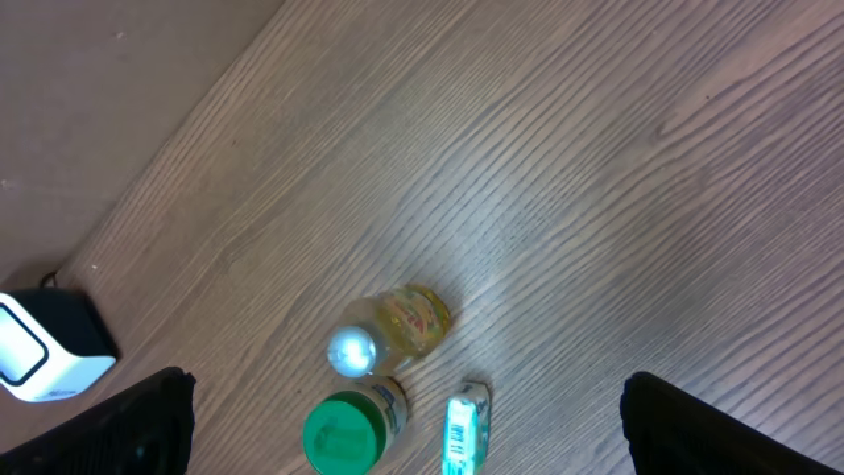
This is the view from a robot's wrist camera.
the green packet at (467, 413) approach depth from the fingertips (mm): 182
the green packet at (467, 413) lateral offset from jaws (mm): right by 39
Hand cam up/down from the gripper axis for the green packet at (467, 413): down
